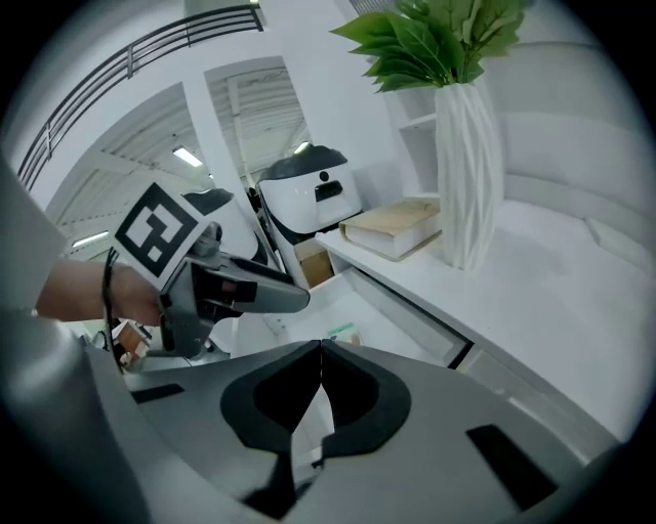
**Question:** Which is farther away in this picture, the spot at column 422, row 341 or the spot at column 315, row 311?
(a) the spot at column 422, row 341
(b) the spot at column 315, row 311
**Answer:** b

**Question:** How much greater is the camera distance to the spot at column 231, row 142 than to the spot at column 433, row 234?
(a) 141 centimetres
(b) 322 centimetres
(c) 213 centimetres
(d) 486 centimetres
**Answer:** c

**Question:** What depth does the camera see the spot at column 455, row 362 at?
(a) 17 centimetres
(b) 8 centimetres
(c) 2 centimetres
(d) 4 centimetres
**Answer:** a

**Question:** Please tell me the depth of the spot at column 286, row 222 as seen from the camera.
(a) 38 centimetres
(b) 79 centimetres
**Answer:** b

